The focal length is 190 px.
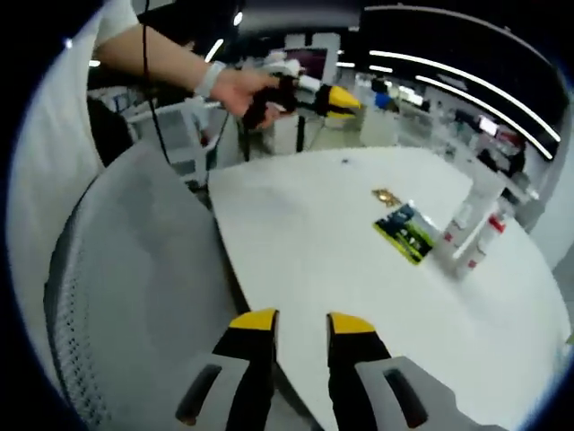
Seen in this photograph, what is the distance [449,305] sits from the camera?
21.6 cm

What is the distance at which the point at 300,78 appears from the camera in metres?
0.22

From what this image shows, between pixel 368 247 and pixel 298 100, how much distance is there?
0.26 m

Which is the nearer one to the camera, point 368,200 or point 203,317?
point 203,317

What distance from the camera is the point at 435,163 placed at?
2.331 ft

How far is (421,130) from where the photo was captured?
144.8 centimetres

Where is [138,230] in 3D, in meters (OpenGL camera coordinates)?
(-0.153, -0.006, -0.133)

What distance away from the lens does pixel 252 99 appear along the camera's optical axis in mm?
245

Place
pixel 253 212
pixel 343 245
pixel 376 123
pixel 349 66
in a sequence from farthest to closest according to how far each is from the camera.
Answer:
pixel 349 66 > pixel 376 123 > pixel 253 212 > pixel 343 245

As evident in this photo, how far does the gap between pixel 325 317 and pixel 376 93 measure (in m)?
3.21

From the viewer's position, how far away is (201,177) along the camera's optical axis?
3.052 feet

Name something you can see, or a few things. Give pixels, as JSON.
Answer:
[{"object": "grey mesh chair", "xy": [126, 269]}]

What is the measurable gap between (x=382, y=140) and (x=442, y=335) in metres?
2.75

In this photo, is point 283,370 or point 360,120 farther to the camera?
point 360,120

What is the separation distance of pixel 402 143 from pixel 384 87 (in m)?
2.59

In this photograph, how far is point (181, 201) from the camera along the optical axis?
0.24 m

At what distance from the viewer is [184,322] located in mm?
138

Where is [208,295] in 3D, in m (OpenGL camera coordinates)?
(-0.110, -0.087, -0.200)
